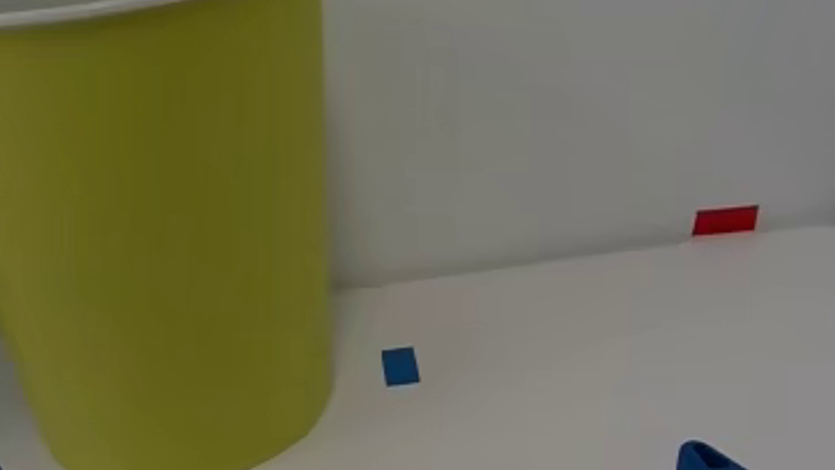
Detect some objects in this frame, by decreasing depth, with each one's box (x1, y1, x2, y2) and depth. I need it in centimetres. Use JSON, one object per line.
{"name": "red tape piece", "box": [692, 205, 759, 237], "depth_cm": 60.5}
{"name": "blue tape piece", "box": [382, 346, 419, 387], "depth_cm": 50.5}

